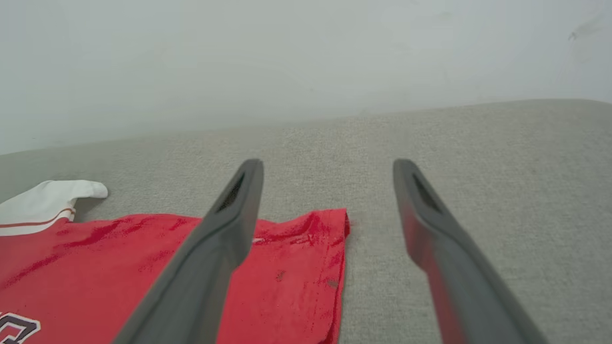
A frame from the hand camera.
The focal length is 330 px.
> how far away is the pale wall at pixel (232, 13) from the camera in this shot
525 millimetres
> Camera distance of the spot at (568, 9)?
438 millimetres
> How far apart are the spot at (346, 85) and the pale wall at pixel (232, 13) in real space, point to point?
224 millimetres
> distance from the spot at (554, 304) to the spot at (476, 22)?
434 millimetres
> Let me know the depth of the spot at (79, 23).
577 millimetres
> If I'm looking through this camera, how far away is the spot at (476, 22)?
473 millimetres
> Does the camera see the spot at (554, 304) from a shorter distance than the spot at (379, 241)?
yes
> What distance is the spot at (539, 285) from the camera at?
205 millimetres
